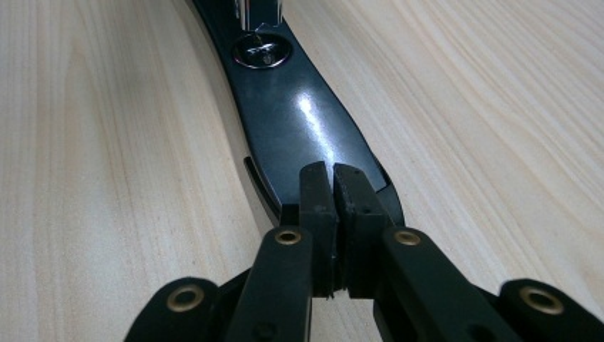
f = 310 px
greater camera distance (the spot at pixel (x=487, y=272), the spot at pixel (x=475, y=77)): spot at pixel (x=475, y=77)
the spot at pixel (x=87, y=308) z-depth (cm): 10.8
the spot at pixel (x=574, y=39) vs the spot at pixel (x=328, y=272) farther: spot at pixel (x=574, y=39)
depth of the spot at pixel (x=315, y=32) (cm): 17.7
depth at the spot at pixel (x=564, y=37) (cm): 19.4
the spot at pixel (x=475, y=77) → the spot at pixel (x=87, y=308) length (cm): 20.9
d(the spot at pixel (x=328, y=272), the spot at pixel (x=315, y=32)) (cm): 14.6
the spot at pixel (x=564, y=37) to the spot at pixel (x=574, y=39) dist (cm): 0.6
